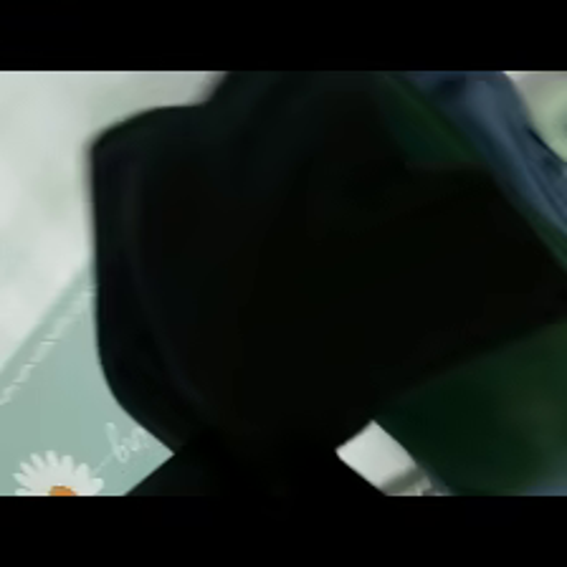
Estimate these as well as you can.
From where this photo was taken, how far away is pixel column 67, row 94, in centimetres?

Looks like 45.6 centimetres.

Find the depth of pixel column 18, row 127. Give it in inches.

The depth is 19.0 inches.

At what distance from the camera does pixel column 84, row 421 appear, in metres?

Estimated at 0.574 metres.

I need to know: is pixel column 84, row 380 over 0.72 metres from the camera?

No

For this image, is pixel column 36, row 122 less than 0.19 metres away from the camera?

No

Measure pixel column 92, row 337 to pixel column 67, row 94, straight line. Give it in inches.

Best guess: 8.3 inches.

